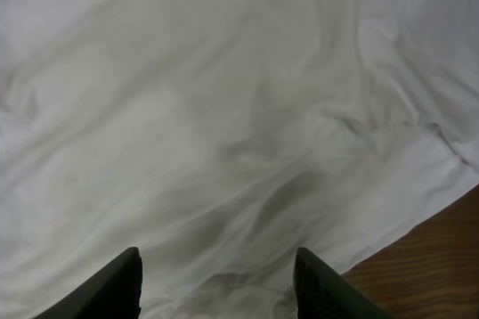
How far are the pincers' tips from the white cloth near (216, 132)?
14 centimeters
